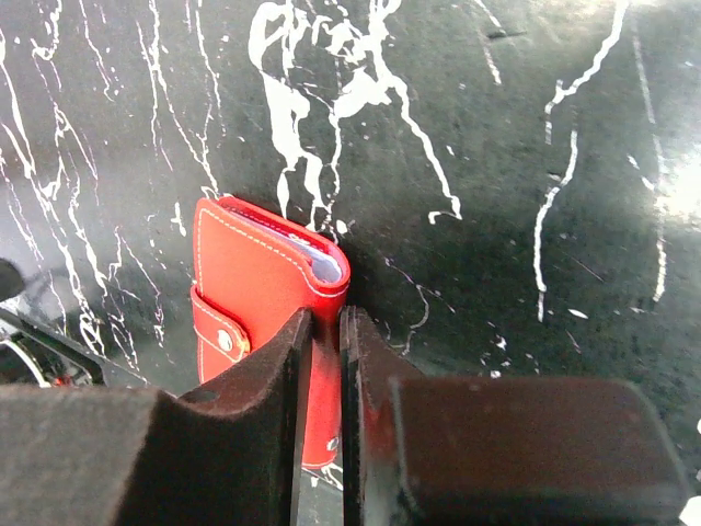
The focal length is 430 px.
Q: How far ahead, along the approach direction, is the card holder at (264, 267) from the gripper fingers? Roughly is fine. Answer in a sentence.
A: The remaining forward travel before the fingers are even with the card holder is 12 millimeters.
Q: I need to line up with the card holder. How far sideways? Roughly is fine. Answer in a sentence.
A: In the left-right direction, the card holder is displaced from the claw by 21 millimeters left.
